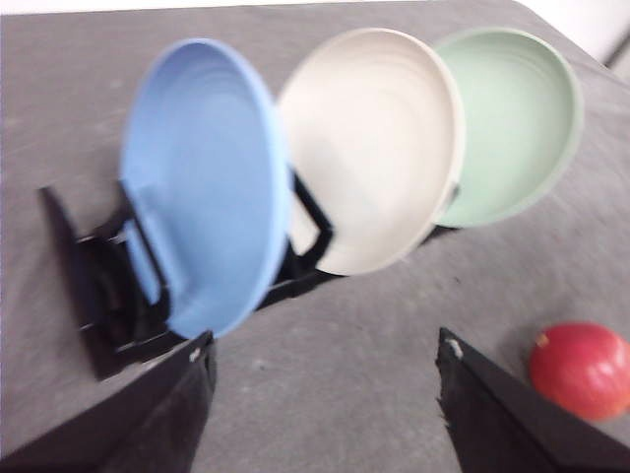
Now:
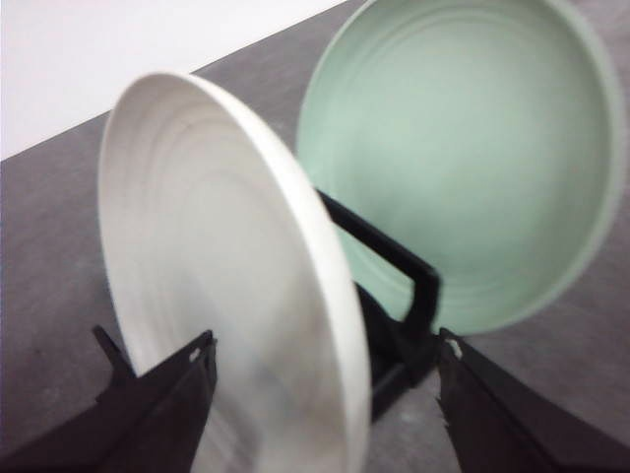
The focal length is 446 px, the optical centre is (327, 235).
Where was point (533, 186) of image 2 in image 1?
[513, 162]
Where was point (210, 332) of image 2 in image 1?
on the gripper
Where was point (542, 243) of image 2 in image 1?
[507, 192]
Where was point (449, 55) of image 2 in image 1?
[495, 77]
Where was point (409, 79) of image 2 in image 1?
[467, 80]
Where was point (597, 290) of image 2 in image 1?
[516, 237]
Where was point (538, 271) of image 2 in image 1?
[501, 204]
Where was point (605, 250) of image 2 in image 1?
[527, 221]
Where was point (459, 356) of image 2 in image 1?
on the gripper
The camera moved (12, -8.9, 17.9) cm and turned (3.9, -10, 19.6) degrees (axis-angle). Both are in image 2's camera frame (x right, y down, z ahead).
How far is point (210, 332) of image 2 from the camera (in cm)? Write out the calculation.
Same point in image 1: it moves with the camera, so can't triangulate
Estimated depth ≈ 12.6 cm
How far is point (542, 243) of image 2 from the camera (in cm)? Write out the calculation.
Same point in image 1: (507, 192)
Lens distortion: small
Corrected for the turn = (507, 192) rotated by (-3.9, 10, -19.6) degrees = (579, 143)
Shift in y = 143 - 243 = -100 px
Pixels from centre = 143 - 235 = -92 px
Depth = (focal length × move down - pixels from centre × move ahead) / shift = (446 × (-8.9) - (-92) × 17.9) / (-100) = (-3969.4 - (-1646.8)) / (-100) = -2322.6 / (-100) = 23.2 cm
